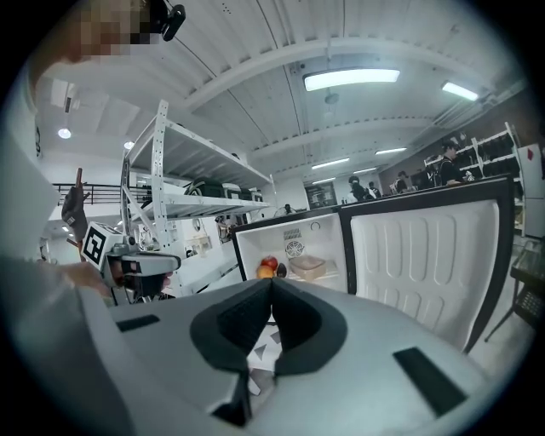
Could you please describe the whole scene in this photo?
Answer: A fisheye view shows dark gripper jaws in front of an open white compartment with a dark rim, holding some reddish and orange round items and a beige container. Behind it is a large indoor workspace with metal shelving, ceiling lights and several people in the background. On the left, a person is close to the camera, near a device with a black-and-white marker.
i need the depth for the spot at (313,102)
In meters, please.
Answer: ~1.64 m.
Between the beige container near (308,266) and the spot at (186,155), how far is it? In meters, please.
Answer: ~1.08 m.
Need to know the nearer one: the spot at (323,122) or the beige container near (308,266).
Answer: The beige container near (308,266).
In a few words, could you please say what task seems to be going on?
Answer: Handling items in an open compartment
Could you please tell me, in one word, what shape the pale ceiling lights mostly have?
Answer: Elongated
